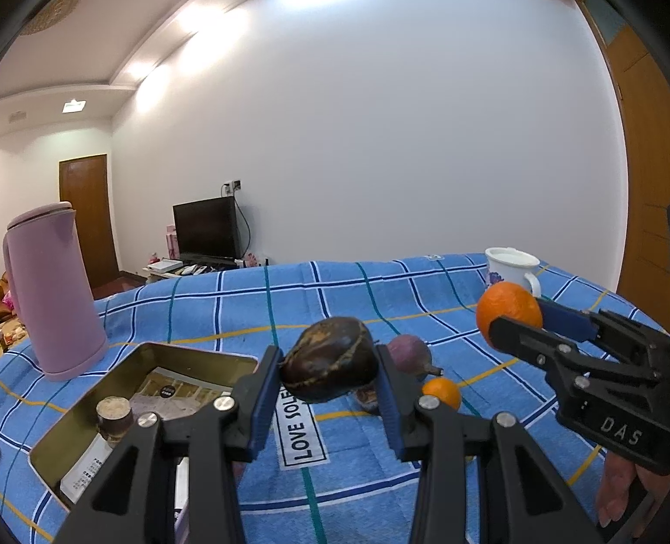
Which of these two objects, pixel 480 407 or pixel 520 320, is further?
pixel 480 407

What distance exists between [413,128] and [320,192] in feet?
2.13

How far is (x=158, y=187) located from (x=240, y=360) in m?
2.85

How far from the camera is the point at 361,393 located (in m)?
0.20

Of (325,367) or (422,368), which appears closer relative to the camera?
(325,367)

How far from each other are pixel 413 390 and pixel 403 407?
10 mm

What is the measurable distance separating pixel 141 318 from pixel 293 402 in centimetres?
29.2

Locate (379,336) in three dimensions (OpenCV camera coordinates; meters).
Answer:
(0.058, 0.083, 0.333)

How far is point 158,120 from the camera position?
6.650 feet

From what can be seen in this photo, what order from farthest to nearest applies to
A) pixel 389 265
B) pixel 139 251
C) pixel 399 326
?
1. pixel 139 251
2. pixel 389 265
3. pixel 399 326

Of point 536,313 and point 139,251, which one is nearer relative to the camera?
point 536,313

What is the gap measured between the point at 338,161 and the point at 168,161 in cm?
182.4

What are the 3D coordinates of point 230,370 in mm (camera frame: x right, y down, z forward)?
(-99, 93, 225)

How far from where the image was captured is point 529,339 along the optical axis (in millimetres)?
103

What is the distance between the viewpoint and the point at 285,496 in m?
0.13

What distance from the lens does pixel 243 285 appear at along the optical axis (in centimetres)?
39.6

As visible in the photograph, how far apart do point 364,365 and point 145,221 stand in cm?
335.5

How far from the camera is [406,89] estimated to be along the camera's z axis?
3.701ft

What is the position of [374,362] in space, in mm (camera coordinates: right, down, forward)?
(16, 36, 100)

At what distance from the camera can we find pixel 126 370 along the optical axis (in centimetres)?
19.5

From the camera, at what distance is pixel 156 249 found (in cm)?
250.5

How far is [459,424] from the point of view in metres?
0.06

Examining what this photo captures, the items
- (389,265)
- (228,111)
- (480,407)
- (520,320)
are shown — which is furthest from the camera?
(228,111)
